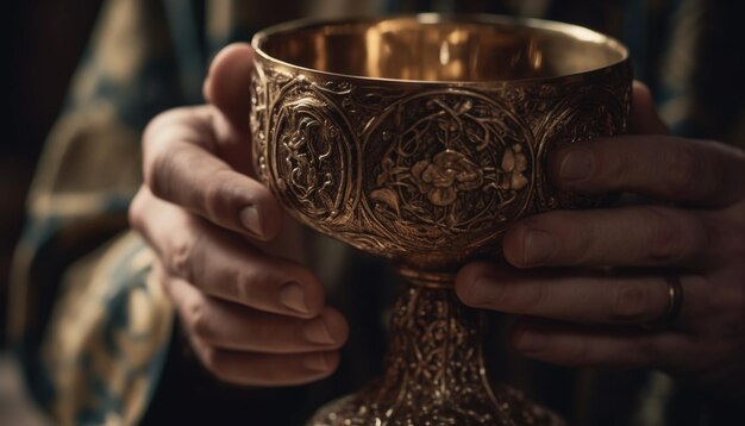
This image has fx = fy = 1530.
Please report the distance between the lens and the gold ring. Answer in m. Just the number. 0.566
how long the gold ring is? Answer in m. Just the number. 0.020
